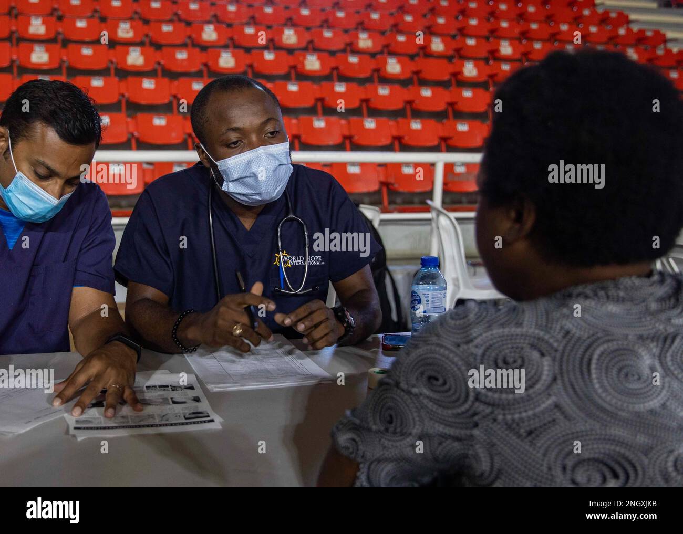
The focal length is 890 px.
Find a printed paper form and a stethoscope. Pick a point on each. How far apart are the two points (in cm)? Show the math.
Printed paper form: pixel (257, 367), depth ≈ 134.4 cm
Stethoscope: pixel (279, 251), depth ≈ 157.7 cm
Offset in the image plane ≈ 18.0 cm
Depth offset = 157.7 - 134.4 = 23.3 cm
Straight-line distance = sqrt(offset in the image plane^2 + depth offset^2) = sqrt(18.0^2 + 23.3^2) = 29.4 cm
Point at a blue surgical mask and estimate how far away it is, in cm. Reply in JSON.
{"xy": [255, 173], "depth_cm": 152.3}
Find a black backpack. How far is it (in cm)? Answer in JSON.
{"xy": [381, 286], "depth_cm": 199.6}
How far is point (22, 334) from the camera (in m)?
1.494
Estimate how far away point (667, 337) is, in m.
0.925
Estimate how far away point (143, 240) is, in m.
1.536
